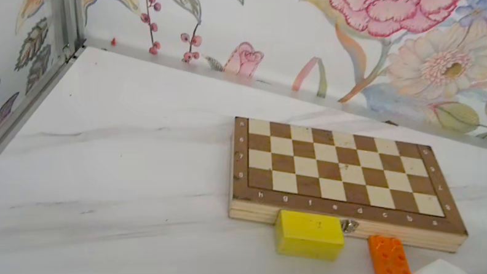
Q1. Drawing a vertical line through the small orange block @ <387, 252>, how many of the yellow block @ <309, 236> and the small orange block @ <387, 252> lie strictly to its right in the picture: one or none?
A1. none

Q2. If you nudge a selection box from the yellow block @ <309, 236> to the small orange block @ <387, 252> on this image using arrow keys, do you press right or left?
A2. right

